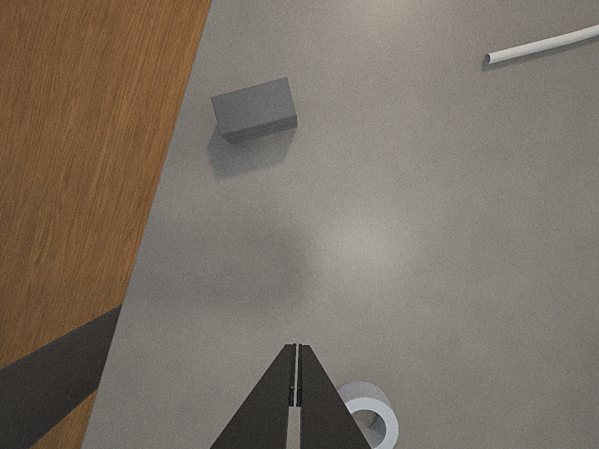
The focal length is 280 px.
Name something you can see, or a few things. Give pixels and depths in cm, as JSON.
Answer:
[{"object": "block", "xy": [255, 111], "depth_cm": 18.4}]

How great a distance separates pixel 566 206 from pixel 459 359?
0.469 ft

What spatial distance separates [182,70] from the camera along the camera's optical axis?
873mm

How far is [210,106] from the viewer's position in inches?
8.36

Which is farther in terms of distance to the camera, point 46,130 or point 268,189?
point 46,130

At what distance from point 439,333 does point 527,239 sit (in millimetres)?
98

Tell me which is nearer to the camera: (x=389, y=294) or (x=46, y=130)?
(x=389, y=294)

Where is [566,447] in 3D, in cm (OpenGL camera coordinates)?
(21.5, -17.9, -22.6)

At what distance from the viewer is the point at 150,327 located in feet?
0.734

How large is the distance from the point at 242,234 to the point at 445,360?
7.42 inches

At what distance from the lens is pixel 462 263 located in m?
0.218

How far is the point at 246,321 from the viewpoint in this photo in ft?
0.730

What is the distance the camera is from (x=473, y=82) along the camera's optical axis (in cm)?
20.9

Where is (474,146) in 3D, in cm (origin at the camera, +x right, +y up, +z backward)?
(13.2, 5.9, -21.2)

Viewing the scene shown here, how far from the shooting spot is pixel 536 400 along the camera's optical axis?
0.224 metres

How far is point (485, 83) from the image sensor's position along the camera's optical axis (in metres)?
0.209

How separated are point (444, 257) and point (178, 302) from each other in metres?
0.211
